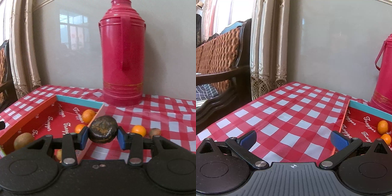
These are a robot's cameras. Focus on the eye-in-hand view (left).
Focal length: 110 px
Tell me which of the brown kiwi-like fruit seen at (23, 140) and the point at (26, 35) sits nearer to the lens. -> Should be the brown kiwi-like fruit seen at (23, 140).
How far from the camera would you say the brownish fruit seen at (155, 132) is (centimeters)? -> The camera is 21.8cm from the brownish fruit seen at (155, 132).
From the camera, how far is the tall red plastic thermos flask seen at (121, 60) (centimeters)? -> 27.7cm.
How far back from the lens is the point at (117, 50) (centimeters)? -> I'd estimate 29.5cm.
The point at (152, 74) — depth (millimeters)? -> Depth: 426mm.
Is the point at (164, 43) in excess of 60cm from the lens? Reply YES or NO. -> NO
